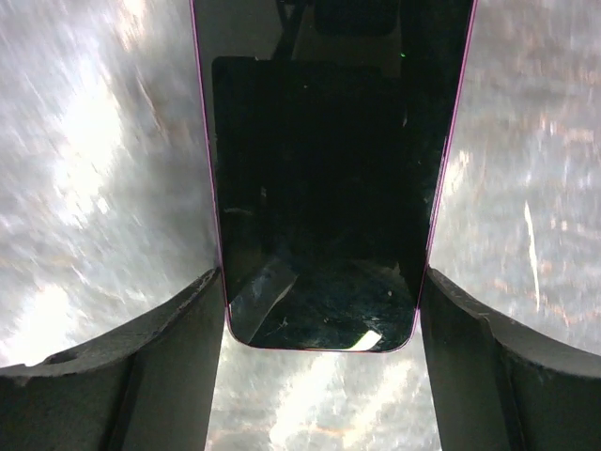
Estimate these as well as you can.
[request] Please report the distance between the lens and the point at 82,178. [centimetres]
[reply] 12.7 cm
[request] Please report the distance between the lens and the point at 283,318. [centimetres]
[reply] 14.7 cm
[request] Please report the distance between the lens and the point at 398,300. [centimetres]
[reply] 14.1 cm
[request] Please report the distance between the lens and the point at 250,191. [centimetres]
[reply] 12.3 cm
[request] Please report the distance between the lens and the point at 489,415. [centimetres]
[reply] 8.1 cm
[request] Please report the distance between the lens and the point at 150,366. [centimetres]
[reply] 8.3 cm
